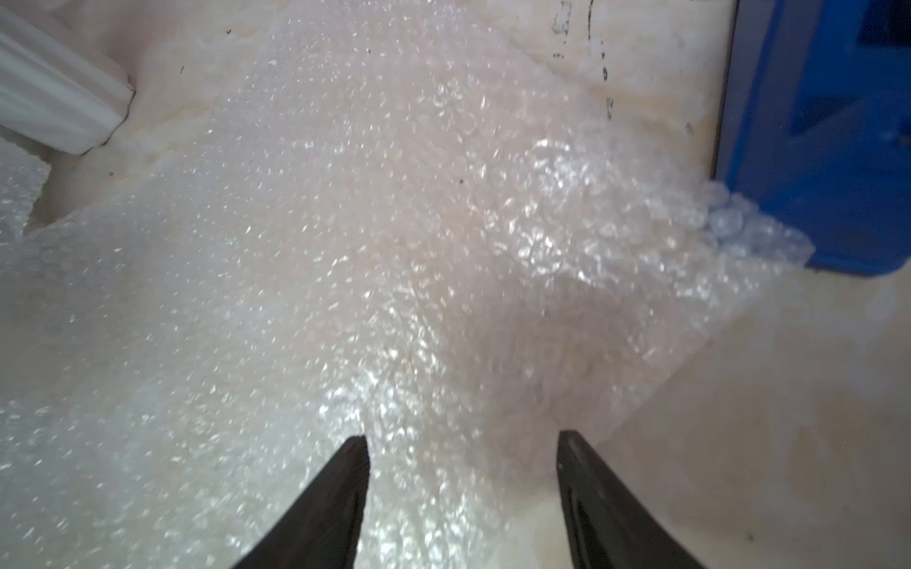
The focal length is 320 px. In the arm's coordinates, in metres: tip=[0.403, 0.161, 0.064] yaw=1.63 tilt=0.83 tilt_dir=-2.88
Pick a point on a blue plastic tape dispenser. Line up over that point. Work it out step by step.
Blue plastic tape dispenser: pixel (828, 123)
Going straight down, the gripper lands at: (485, 441)
Gap right in the picture ≈ 0.115 m
Gap up in the picture ≈ 0.090 m
Picture right, in the arm's axes = (cos(yaw), sin(yaw)) = (cos(1.63), sin(1.63)) = (-0.059, 0.998)
Picture up, in the arm's axes = (-sin(yaw), cos(yaw)) = (-0.998, -0.059)
Move = gap right × picture right + gap up × picture up = 0.115 × (-0.059, 0.998) + 0.090 × (-0.998, -0.059) = (-0.097, 0.109) m
New position = tip + move = (0.403, 0.161) + (-0.097, 0.109) = (0.306, 0.270) m
Length of the move = √((-0.097)² + 0.109²) = 0.146 m
Lined up already (within 0.02 m)? 0.146 ≥ 0.02, so no
